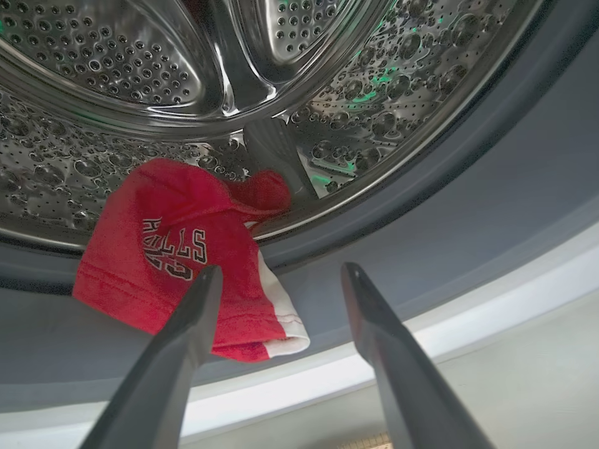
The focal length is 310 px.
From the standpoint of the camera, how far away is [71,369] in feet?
0.465

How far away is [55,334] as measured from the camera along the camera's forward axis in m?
0.149

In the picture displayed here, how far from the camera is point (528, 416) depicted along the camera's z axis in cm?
38.8

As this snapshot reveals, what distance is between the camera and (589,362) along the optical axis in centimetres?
42.2

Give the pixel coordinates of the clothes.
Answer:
(177, 262)

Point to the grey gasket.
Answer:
[439, 206]

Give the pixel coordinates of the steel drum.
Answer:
[127,62]

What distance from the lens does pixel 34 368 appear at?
0.133m

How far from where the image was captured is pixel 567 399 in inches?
15.69

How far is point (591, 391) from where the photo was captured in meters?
0.402
